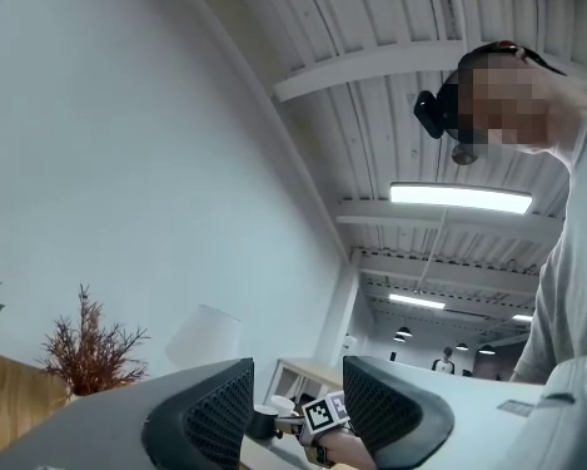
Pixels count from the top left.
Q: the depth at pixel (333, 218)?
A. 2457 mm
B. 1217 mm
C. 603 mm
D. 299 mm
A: A
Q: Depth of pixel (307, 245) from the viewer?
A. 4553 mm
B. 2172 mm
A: B
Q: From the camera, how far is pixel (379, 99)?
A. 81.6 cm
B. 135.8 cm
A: B
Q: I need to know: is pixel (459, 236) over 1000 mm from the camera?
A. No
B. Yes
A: B
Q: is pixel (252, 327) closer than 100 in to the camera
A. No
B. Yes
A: B
